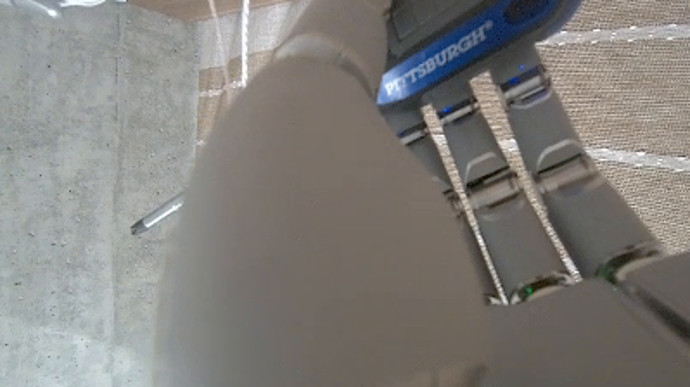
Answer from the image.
**Can you measure pixel [11, 135] to pixel [474, 116]?
Options: 0.45 metres | 0.92 metres | 1.86 metres | 0.22 metres**
0.92 metres

**Taking pixel [38, 40] as the reference, how far behind it is pixel [149, 175] in depth?
Options: 1.02 metres | 0.27 metres | 0.14 metres | 0.53 metres**
0.14 metres

**Tell me how far into the scene pixel [474, 116] sits, measured from the camera.
Options: 0.06 metres | 0.13 metres | 0.26 metres | 0.53 metres**
0.13 metres

**From the camera, how far is pixel [478, 45]?
Options: 0.11 metres | 0.18 metres**
0.11 metres

